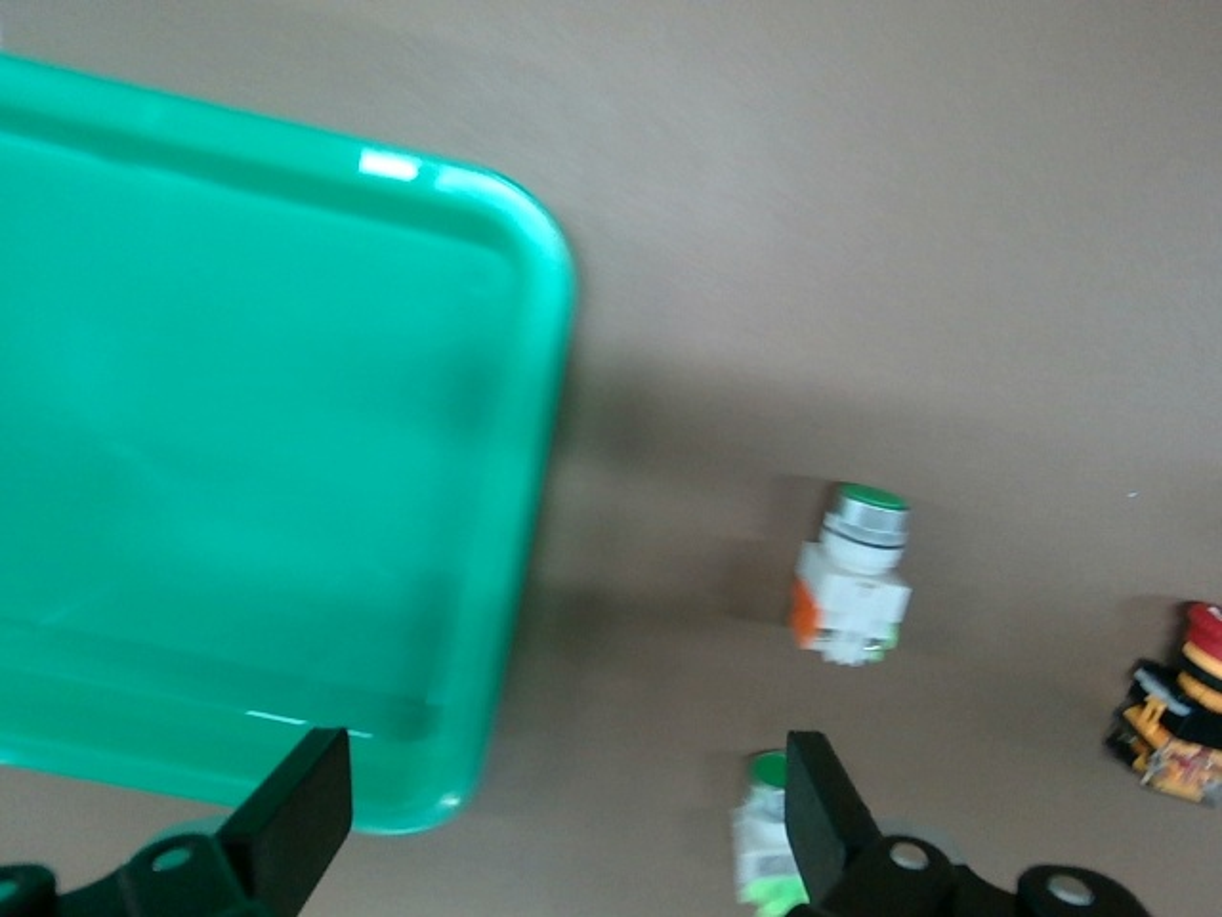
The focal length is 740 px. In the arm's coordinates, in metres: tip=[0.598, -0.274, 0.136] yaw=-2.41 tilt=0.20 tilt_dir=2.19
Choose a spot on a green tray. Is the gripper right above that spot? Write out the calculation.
Green tray: pixel (287, 335)
Where the gripper would land: (598, 523)
Offset right in the picture ≈ -0.117 m
Offset up in the picture ≈ 0.078 m
Picture right, in the arm's axes = (cos(yaw), sin(yaw)) = (cos(-2.41), sin(-2.41)) = (-0.744, -0.668)
Picture up, in the arm's axes = (-sin(yaw), cos(yaw)) = (0.668, -0.744)
Move = offset right * picture right + offset up * picture up = -0.117 * (-0.744, -0.668) + 0.078 * (0.668, -0.744) = (0.139, 0.020) m
Goal = tip + move = (0.598, -0.274) + (0.139, 0.020) = (0.737, -0.254) m
Length of the move = sqrt(0.139^2 + 0.020^2) = 0.140 m
Lined up (within 0.02 m)? 0.140 >= 0.02, so no
